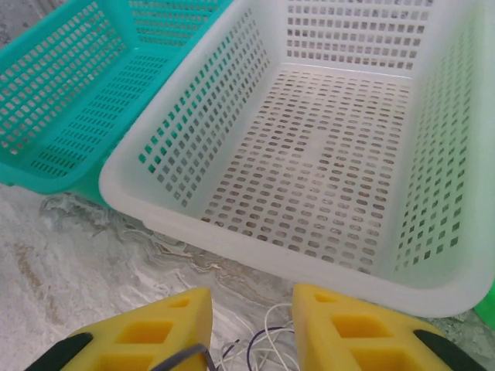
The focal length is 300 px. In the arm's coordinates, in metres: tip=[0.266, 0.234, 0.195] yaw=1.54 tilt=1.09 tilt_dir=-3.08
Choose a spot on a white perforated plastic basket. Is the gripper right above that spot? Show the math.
White perforated plastic basket: pixel (315, 147)
Spot straight below the gripper: (292, 363)
Gap right in the image ≈ 0.047 m
Gap up in the image ≈ 0.211 m
Image right, in the arm's axes = (cos(yaw), sin(yaw)) = (cos(1.54), sin(1.54)) = (0.031, 1.000)
Image up, in the arm's axes = (-sin(yaw), cos(yaw)) = (-1.000, 0.031)
Move = gap right × image right + gap up × image up = 0.047 × (0.031, 1.000) + 0.211 × (-1.000, 0.031) = (-0.210, 0.054) m
Goal = tip + move = (0.266, 0.234) + (-0.210, 0.054) = (0.056, 0.288) m
Distance to move = √((-0.210)² + 0.054²) = 0.217 m
Lined up (within 0.02 m)? 0.217 ≥ 0.02, so no
